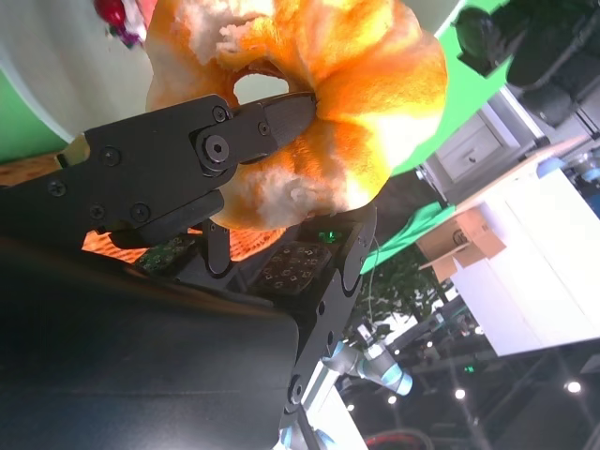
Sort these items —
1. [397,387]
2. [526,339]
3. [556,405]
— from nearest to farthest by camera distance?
[397,387] < [526,339] < [556,405]

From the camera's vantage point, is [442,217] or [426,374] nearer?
[442,217]

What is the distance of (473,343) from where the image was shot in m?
5.134

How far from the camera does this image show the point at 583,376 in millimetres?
3838

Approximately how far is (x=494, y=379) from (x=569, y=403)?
4.520ft

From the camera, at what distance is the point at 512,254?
88.54 inches

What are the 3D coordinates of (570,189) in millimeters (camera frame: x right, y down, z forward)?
(1417, -183, 1918)

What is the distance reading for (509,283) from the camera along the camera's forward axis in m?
2.321

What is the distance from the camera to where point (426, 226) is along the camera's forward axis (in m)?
1.231

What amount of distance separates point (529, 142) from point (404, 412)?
473.9 cm

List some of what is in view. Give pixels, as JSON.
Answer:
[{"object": "bread", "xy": [322, 104]}]

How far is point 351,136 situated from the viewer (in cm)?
10.4

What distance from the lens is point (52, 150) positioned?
25.8 cm

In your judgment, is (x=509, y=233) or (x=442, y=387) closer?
(x=509, y=233)

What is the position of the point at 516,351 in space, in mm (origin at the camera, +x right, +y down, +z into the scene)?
(1440, 864, 2452)

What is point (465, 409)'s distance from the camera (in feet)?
15.025

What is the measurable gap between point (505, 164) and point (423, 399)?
4.590 meters

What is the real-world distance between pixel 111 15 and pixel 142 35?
0.81 inches
